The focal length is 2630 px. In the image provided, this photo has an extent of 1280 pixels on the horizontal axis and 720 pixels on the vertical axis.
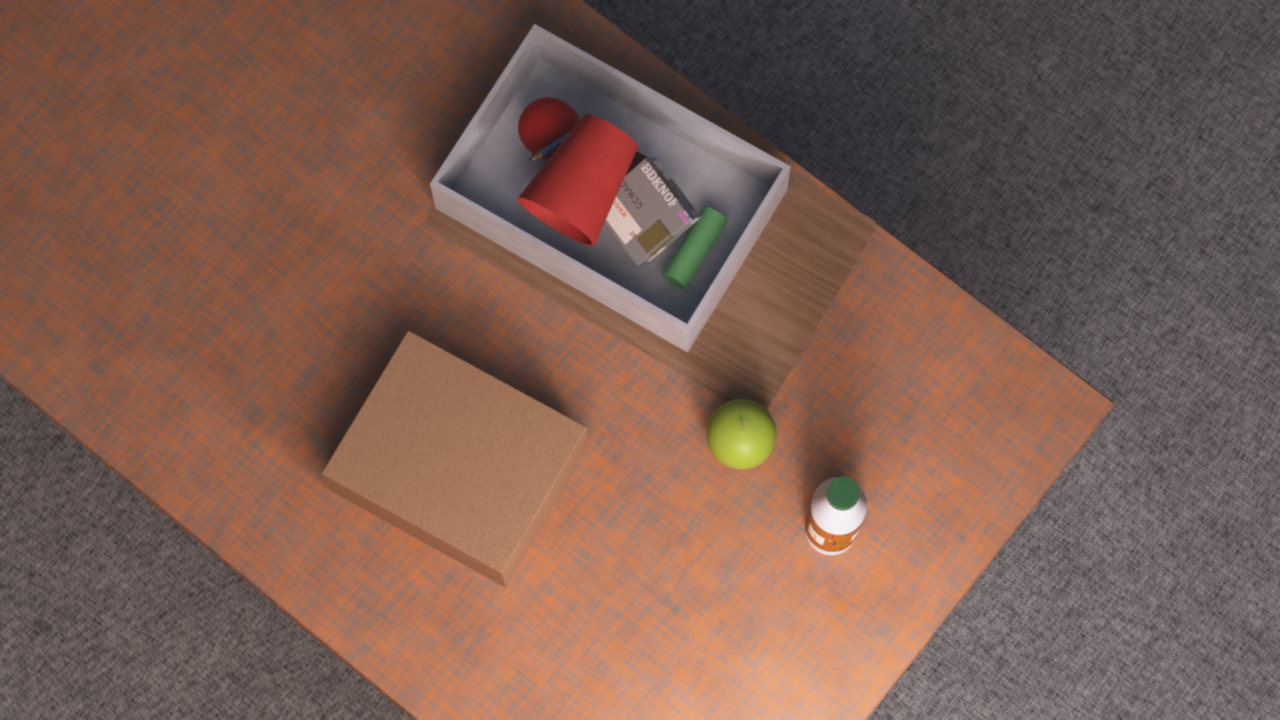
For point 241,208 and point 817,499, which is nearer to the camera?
point 817,499

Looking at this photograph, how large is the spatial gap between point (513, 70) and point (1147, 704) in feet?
3.736

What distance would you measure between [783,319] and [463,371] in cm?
33.5

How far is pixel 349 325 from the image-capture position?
2661mm

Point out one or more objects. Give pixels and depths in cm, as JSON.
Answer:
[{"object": "bottle", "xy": [835, 515], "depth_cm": 246.8}, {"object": "cup", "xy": [581, 180], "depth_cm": 255.9}]

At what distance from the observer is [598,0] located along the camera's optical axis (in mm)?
3410

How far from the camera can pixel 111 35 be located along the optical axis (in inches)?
108.11

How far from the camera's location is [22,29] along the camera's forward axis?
9.015ft

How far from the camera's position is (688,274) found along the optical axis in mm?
2646

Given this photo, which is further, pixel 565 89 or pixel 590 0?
pixel 590 0

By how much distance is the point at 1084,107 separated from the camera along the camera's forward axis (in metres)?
3.371

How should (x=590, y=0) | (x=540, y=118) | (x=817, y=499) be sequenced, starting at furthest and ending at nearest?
(x=590, y=0), (x=540, y=118), (x=817, y=499)

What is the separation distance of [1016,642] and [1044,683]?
0.059 m

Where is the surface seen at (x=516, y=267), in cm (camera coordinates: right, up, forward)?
(-12.6, 9.4, 267.7)

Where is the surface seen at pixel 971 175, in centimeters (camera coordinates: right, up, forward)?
(42.2, 23.5, 334.6)

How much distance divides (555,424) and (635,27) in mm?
982

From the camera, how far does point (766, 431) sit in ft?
8.440

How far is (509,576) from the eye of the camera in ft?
8.440
